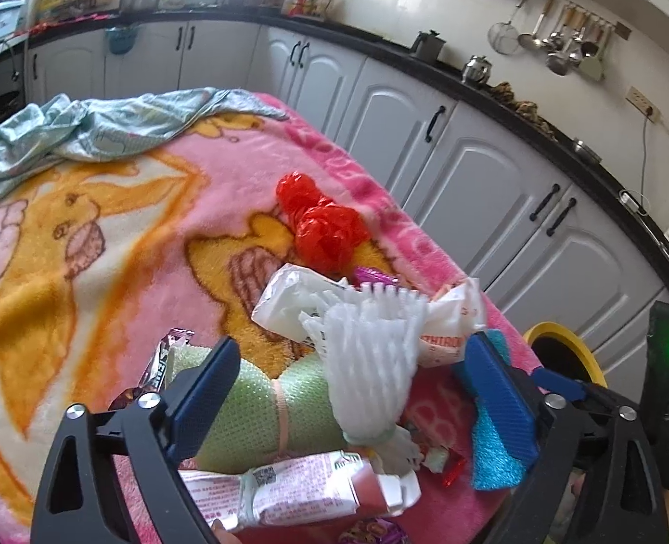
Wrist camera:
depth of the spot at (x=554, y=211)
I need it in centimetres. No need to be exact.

roughly 61 cm

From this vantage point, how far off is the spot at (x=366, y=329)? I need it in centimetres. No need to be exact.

roughly 12 cm

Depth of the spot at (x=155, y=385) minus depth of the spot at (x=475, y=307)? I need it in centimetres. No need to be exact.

roughly -5 cm

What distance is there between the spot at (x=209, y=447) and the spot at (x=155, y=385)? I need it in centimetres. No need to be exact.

roughly 6 cm

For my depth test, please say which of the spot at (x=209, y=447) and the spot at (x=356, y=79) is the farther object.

the spot at (x=356, y=79)

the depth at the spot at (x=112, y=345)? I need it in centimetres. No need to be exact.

roughly 17 cm

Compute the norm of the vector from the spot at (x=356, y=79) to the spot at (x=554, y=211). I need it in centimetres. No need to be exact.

roughly 81 cm

